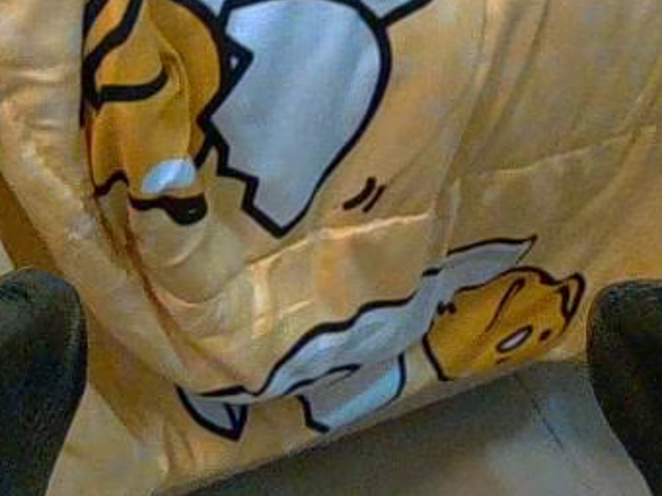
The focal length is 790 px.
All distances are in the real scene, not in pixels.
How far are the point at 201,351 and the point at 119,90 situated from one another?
150 millimetres

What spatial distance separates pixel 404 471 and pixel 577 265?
1.140ft

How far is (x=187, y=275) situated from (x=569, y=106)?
0.231 meters

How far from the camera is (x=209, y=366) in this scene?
0.389m

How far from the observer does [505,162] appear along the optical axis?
446mm

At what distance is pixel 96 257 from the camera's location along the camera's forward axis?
30.9cm

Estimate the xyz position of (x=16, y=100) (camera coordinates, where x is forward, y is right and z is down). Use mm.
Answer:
(260, -107, -50)

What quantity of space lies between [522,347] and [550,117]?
253 millimetres

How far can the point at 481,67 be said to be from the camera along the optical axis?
0.376m

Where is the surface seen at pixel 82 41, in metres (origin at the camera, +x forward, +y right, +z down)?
(0.264, -0.085, -0.070)

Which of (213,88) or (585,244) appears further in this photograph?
(585,244)

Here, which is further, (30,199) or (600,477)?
(600,477)

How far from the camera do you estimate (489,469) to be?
847 millimetres

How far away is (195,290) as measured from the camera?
351mm

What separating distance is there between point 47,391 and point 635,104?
440mm

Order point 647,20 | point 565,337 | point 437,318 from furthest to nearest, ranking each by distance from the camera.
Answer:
point 565,337, point 437,318, point 647,20

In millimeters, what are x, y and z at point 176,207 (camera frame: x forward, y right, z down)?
(313, -62, -16)

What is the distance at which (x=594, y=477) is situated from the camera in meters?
0.865

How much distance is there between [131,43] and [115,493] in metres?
0.215

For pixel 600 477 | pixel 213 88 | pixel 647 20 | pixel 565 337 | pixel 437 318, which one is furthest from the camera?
pixel 600 477

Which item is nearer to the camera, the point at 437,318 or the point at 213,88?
the point at 213,88

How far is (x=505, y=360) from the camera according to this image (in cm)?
63.5

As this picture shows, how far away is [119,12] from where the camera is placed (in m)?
0.260
